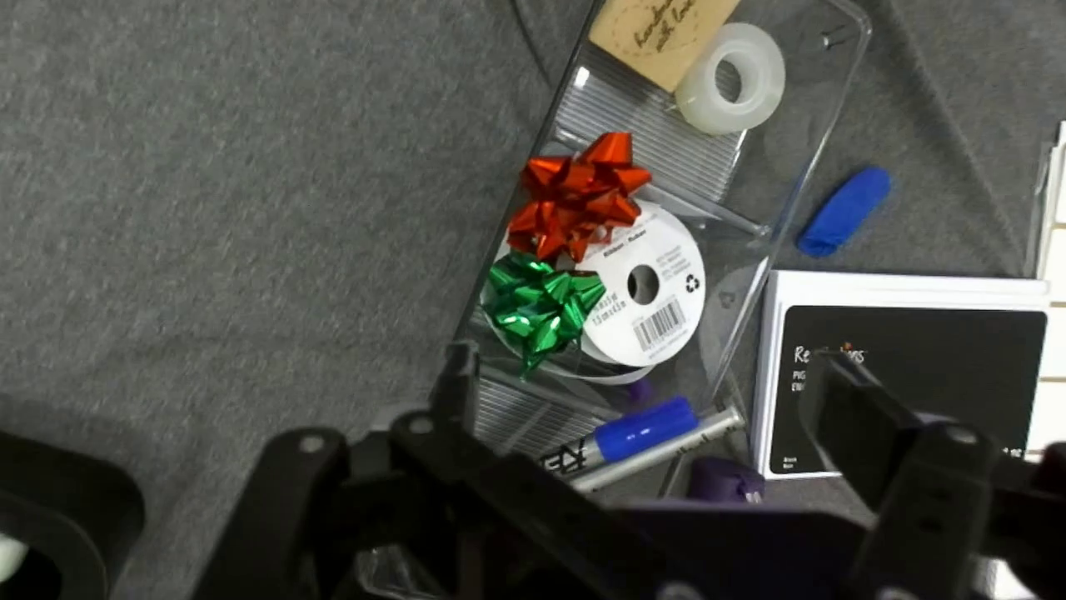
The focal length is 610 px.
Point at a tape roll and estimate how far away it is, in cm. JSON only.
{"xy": [742, 47], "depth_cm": 31.3}
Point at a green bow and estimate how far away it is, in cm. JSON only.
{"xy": [538, 311], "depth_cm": 27.1}
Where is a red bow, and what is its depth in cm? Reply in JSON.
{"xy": [583, 186], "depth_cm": 24.8}
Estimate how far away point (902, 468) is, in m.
0.10
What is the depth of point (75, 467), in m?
0.28
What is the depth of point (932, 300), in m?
0.36
